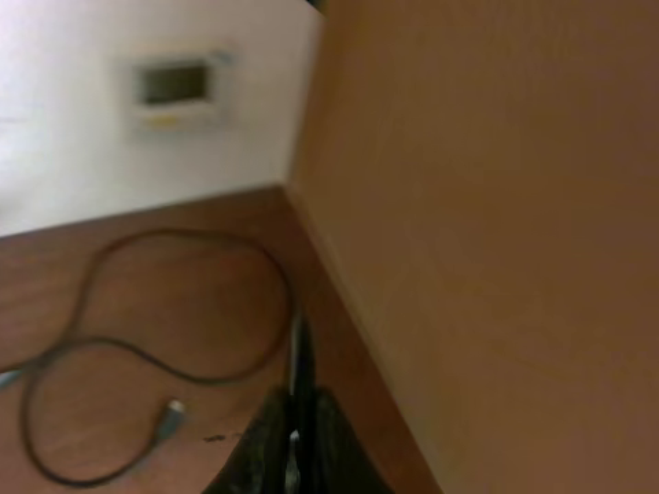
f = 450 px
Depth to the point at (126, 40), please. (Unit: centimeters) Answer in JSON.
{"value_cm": 43}
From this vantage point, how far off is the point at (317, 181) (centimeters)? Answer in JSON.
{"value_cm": 65}
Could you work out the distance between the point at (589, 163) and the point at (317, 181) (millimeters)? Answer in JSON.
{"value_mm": 392}
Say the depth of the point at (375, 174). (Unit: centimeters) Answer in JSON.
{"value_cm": 52}
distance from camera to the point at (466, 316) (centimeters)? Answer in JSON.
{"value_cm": 45}
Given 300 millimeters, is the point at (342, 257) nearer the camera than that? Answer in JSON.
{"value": false}
